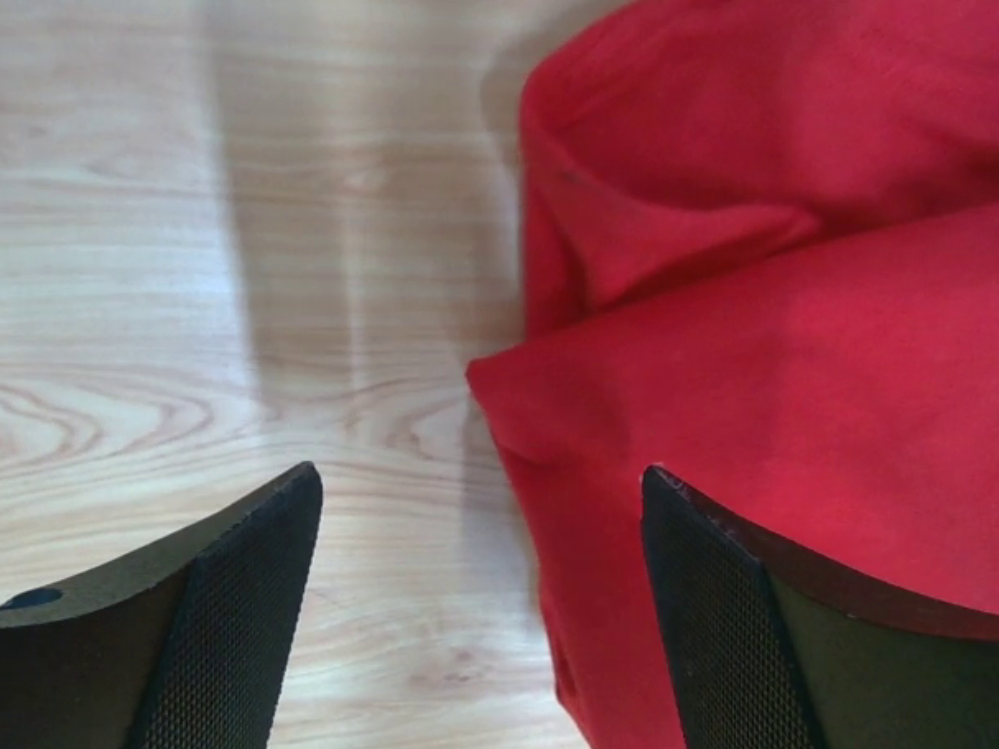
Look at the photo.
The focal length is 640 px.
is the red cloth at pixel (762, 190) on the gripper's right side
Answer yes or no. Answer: Yes.
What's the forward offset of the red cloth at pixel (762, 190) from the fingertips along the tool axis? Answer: Roughly 2.5 in ahead of the tips.
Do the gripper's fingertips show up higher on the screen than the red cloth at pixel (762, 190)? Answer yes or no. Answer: No.
